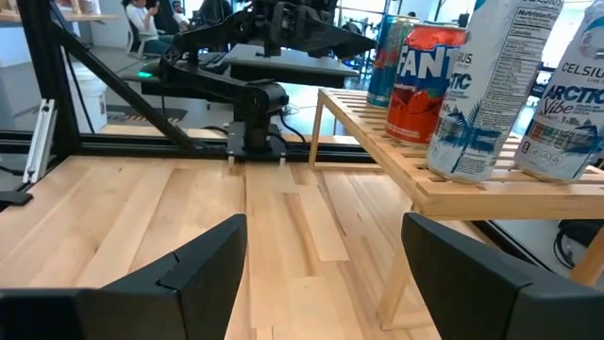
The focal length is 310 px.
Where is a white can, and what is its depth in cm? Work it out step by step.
Location: (511, 26)
Edge pixels: (453, 69), (526, 97)
Size in pixels = √((526 - 453)² + (97 - 69)²) = 78 px
True size ≈ 5.9 cm
Distance from the camera = focal length · true size / size in pixels = 310 · 5.9 / 78 = 23.4 cm
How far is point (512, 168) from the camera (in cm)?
31.5
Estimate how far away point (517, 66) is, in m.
0.223
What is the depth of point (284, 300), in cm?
33.8
